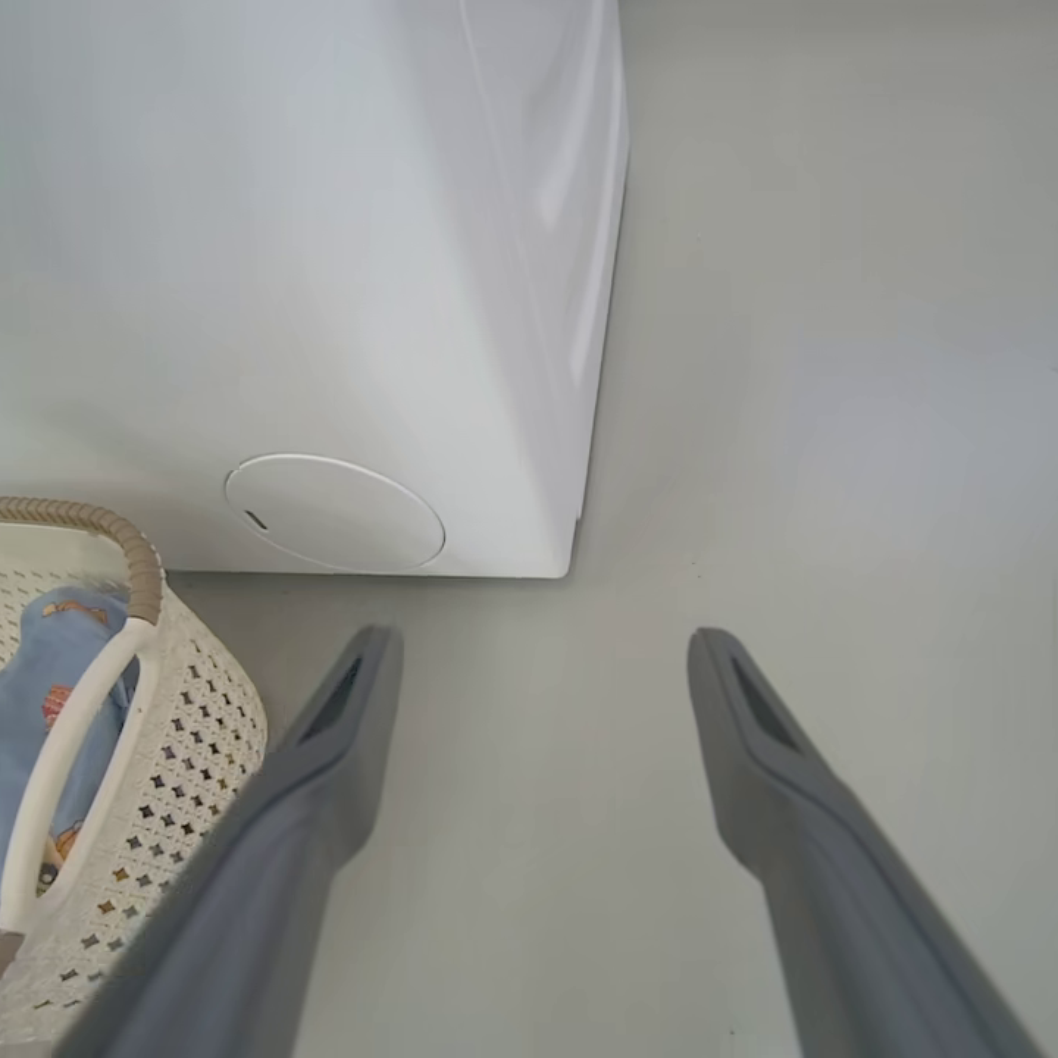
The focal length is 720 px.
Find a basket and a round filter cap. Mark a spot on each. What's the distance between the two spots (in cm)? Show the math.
Basket: pixel (199, 691), depth ≈ 31.6 cm
Round filter cap: pixel (334, 512), depth ≈ 34.0 cm
Gap in the image plane ≈ 9.5 cm
Depth gap = 34.0 − 31.6 = 2.4 cm
Distance = √(gap in the image plane² + depth gap²) = √(9.5² + 2.4²) = 9.8 cm
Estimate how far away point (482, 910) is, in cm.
30.2
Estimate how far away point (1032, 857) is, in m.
0.27
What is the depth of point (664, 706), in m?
0.33
